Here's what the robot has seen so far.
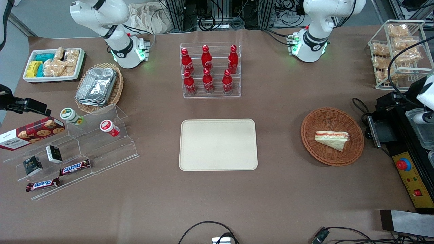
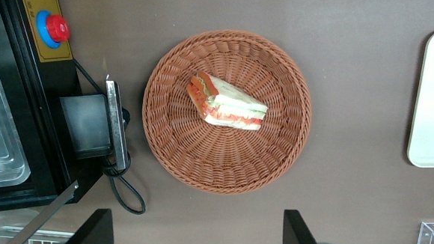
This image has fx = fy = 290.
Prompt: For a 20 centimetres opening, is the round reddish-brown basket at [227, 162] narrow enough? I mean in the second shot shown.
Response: No.

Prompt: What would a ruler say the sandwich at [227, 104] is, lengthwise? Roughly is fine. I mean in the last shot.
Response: 15 centimetres.

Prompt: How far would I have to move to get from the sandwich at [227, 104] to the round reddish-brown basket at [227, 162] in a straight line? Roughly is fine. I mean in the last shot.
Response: 18 centimetres.

